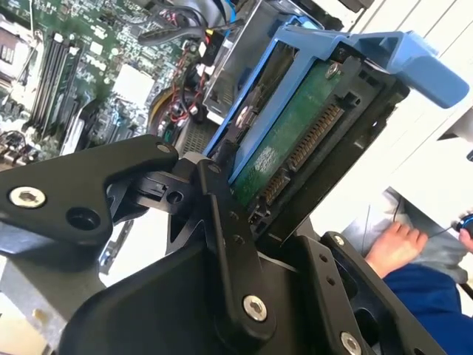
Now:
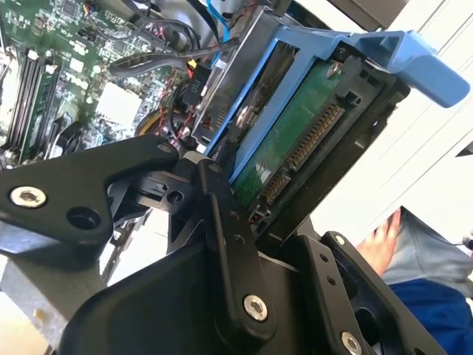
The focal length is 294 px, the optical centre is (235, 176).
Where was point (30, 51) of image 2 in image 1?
[56, 34]
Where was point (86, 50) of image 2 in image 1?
[105, 34]
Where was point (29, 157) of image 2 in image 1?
[50, 134]
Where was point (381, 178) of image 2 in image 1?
[374, 158]
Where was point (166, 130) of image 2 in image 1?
[177, 108]
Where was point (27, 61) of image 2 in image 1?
[52, 43]
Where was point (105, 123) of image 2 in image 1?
[120, 102]
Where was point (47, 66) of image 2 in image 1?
[71, 48]
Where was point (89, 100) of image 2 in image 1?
[106, 81]
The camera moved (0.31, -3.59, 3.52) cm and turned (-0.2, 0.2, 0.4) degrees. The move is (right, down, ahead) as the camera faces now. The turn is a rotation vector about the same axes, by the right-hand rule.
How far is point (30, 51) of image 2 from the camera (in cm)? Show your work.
Match in image 1: (56, 34)
Lens distortion: small
Corrected for the turn = (56, 34) rotated by (0.2, -0.2, -0.4) degrees = (53, 34)
Shift in x = 53 - 30 = 23 px
Pixels from centre = 53 - 235 = -182 px
Depth = (focal length * move right - pixels from centre * move ahead) / shift = (294 * 0.31 - (-182) * 3.52) / 23 = (91.14 - (-640.64)) / 23 = 731.78 / 23 = 31.8 cm
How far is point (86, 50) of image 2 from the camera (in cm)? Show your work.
Match in image 1: (105, 34)
Lens distortion: small
Corrected for the turn = (105, 34) rotated by (0.2, -0.2, -0.4) degrees = (103, 33)
Shift in x = 103 - 86 = 17 px
Pixels from centre = 103 - 235 = -132 px
Depth = (focal length * move right - pixels from centre * move ahead) / shift = (294 * 0.31 - (-132) * 3.52) / 17 = (91.14 - (-464.64)) / 17 = 555.78 / 17 = 32.7 cm
